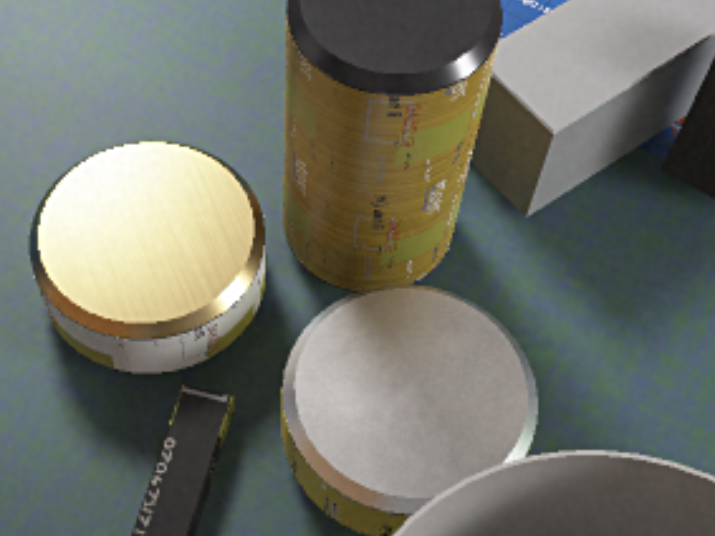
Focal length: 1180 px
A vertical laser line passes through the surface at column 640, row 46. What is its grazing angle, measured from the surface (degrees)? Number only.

90

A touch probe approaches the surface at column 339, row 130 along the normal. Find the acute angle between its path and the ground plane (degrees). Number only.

0

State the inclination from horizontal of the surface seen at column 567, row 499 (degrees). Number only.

88

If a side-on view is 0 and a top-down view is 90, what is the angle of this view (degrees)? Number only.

58

